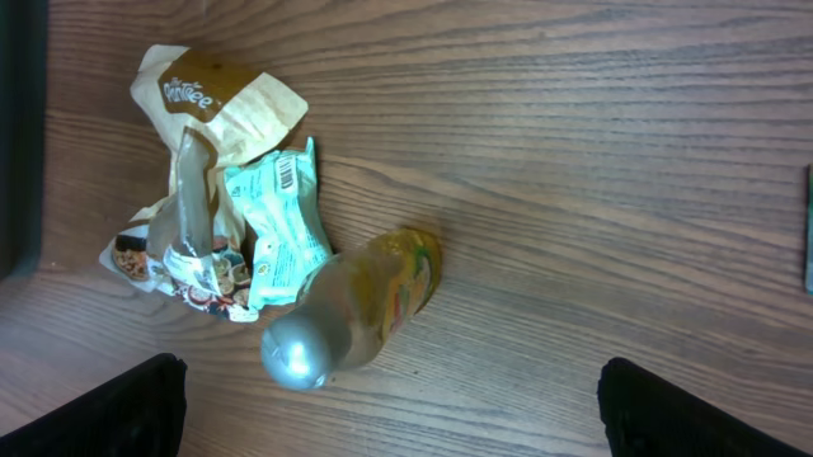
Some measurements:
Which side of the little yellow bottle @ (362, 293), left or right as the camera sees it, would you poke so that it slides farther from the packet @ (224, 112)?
Left.
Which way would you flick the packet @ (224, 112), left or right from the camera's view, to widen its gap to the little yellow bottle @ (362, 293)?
Left.
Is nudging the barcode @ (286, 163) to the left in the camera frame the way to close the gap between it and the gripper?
No.
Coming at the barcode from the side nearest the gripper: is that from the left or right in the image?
Right.
